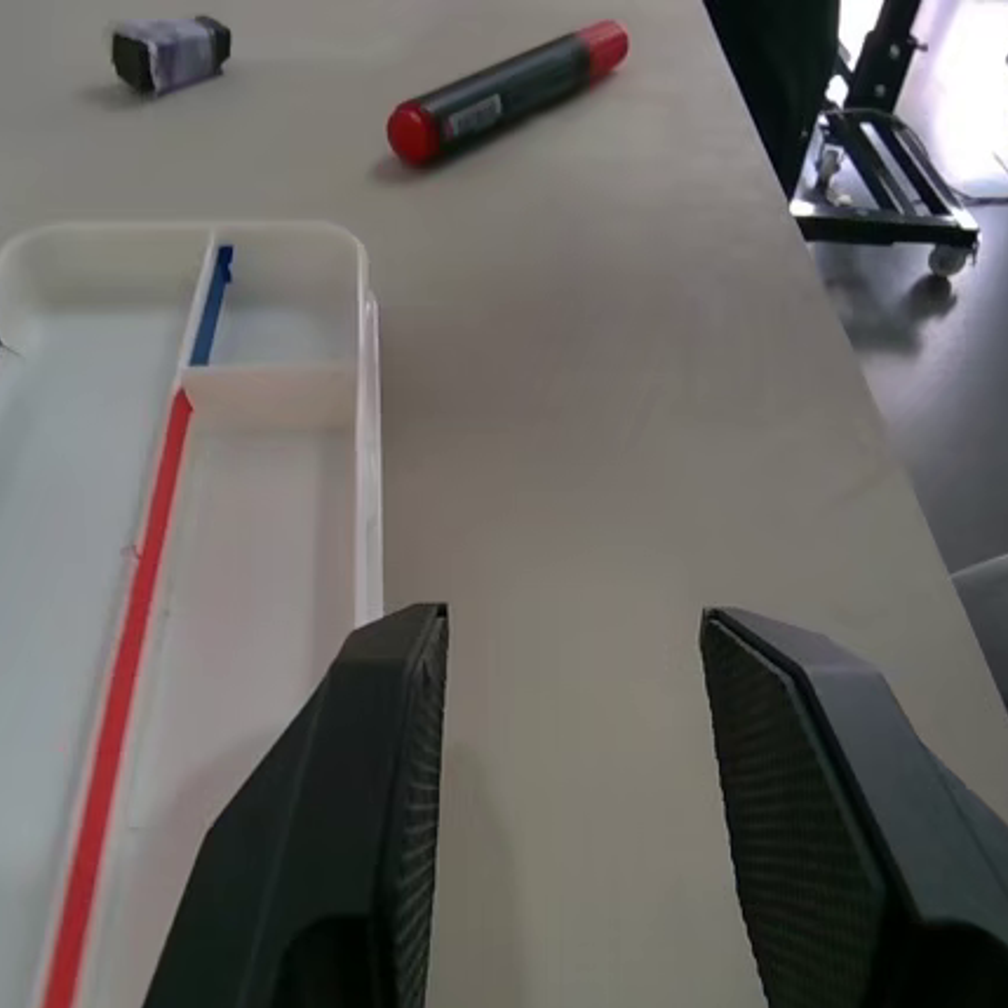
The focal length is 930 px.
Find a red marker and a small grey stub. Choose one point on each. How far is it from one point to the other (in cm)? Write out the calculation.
Red marker: at (508, 90), depth ≈ 31.5 cm
Small grey stub: at (168, 50), depth ≈ 32.0 cm
Difference in the image plane ≈ 12.0 cm
Depth difference = 32.0 - 31.5 = 0.5 cm
Straight-line distance = √(difference in the image plane² + depth difference²) = √(12.0² + 0.5²) = 12.0 cm
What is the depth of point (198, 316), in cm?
22.1
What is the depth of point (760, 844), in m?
0.08
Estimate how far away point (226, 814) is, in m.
0.07
